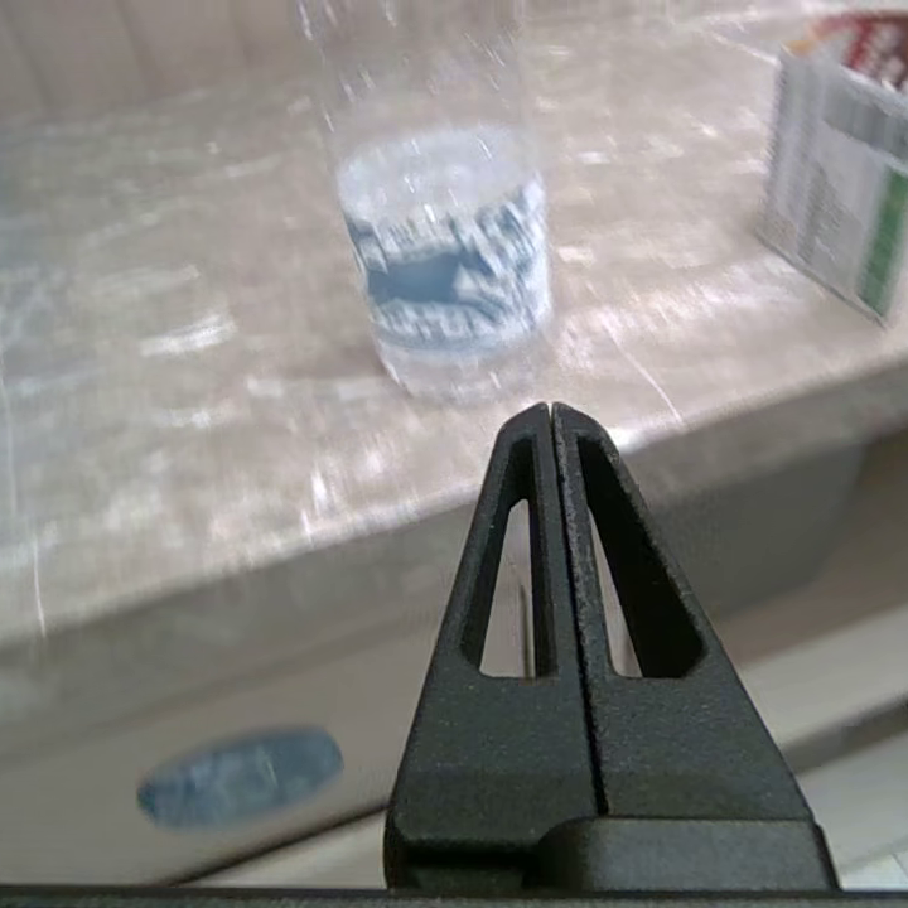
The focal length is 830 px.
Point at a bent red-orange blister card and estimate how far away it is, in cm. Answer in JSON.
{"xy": [853, 188], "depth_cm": 30.3}
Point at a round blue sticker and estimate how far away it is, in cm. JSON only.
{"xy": [237, 777], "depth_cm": 41.2}
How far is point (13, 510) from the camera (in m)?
0.296
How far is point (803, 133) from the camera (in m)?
0.316
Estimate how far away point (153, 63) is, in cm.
60.0
